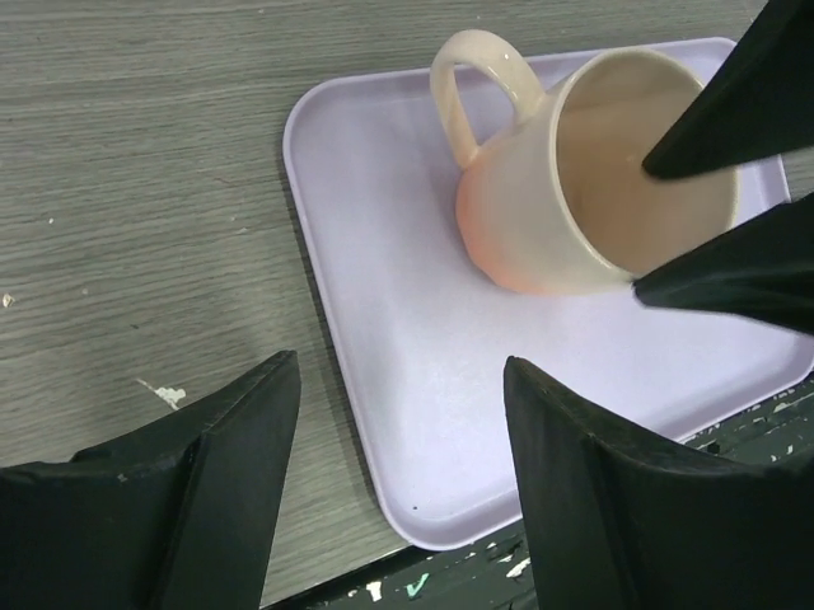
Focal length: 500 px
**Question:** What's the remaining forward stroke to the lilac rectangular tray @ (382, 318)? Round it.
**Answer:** 0.06 m

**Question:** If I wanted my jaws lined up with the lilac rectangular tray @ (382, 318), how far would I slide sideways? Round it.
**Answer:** 0.01 m left

